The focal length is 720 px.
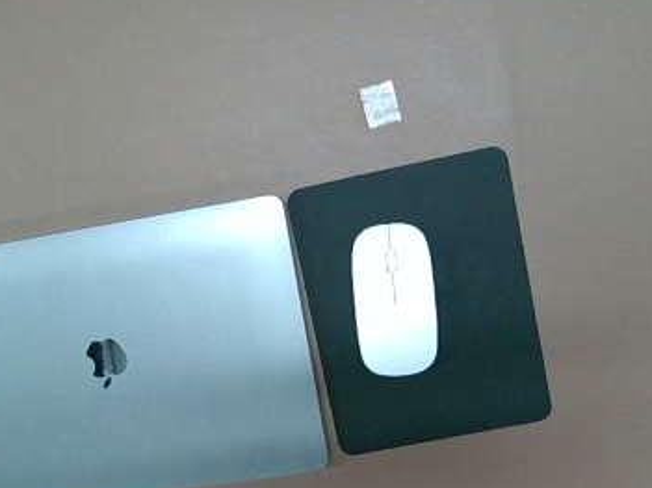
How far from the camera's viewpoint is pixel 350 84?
1.755 ft

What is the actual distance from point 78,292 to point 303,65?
0.777 feet

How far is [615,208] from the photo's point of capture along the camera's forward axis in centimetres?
53.0

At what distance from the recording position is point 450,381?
540mm

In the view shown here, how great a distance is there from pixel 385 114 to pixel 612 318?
225 mm

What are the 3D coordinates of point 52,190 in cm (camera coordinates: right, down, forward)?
(-20.9, -4.0, 54.9)

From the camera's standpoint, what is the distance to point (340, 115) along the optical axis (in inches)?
21.11

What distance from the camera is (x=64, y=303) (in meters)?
0.538

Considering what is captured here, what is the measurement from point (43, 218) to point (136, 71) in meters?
0.132

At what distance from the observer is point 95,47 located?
0.543 m

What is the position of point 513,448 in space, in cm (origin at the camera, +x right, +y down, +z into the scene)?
(14.3, 15.7, 54.1)

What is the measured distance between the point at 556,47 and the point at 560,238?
13.6cm

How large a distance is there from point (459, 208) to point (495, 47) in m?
0.117

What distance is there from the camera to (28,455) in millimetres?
547

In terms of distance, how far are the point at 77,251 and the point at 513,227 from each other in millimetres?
324

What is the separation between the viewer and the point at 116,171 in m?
0.546

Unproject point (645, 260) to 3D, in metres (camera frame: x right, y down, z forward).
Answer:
(0.233, 0.013, 0.530)

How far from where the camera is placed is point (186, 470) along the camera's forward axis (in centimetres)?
54.1
